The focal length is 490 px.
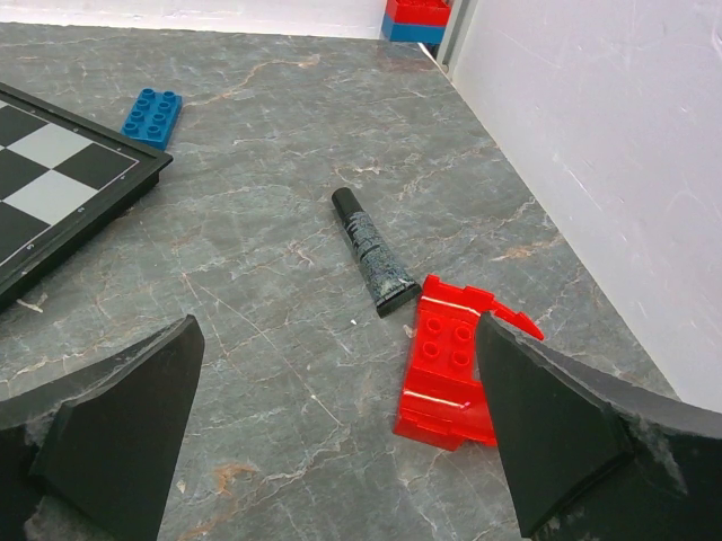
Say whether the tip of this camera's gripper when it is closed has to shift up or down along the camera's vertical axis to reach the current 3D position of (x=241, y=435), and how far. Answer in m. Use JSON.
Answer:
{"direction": "down", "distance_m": 0.060}

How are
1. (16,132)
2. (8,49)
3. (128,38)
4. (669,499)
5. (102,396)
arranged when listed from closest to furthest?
(669,499) → (102,396) → (16,132) → (8,49) → (128,38)

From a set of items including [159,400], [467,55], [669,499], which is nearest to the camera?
[669,499]

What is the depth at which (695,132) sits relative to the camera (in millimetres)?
319

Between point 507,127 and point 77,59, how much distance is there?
405 mm

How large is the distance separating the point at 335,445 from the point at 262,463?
0.04 meters

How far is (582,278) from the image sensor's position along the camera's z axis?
0.34 meters

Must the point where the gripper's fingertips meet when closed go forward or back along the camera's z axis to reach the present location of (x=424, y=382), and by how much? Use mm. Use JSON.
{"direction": "forward", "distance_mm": 100}

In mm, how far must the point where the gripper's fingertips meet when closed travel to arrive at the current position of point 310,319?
130

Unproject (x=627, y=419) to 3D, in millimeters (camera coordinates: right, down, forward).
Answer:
(39, 22, 73)

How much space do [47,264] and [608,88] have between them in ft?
1.32

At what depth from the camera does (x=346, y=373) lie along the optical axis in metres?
0.26

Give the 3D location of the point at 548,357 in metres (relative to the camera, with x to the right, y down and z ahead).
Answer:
(0.041, 0.019, 0.107)

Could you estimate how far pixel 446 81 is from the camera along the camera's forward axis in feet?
1.64

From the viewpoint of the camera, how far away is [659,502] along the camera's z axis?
0.213ft

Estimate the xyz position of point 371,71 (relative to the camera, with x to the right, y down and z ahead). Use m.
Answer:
(0.010, -0.198, 0.485)

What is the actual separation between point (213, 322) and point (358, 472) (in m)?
0.11

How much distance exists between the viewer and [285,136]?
1.272 feet

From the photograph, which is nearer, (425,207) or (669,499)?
(669,499)

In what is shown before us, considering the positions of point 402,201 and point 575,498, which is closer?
point 575,498

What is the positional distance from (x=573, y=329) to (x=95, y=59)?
43.7 cm

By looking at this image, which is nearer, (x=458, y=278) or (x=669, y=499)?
(x=669, y=499)

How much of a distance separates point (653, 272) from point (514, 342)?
0.968 feet

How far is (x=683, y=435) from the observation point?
62 millimetres

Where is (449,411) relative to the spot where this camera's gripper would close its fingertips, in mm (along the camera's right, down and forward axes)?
(51, 53, 93)

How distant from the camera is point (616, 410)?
0.08 m

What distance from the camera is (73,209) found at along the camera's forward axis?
0.887 feet
